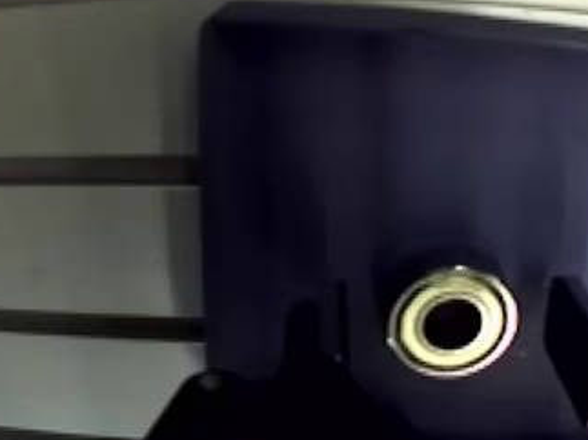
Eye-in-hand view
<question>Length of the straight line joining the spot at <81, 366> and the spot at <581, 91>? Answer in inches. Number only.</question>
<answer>6.6</answer>
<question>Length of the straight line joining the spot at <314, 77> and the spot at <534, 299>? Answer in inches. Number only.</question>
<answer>3.4</answer>
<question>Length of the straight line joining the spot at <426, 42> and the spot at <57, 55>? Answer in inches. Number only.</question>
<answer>3.7</answer>
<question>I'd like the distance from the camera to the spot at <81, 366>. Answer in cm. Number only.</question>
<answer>21.1</answer>
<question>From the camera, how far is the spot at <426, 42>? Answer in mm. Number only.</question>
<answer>159</answer>
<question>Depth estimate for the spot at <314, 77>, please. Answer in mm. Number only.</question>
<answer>164</answer>
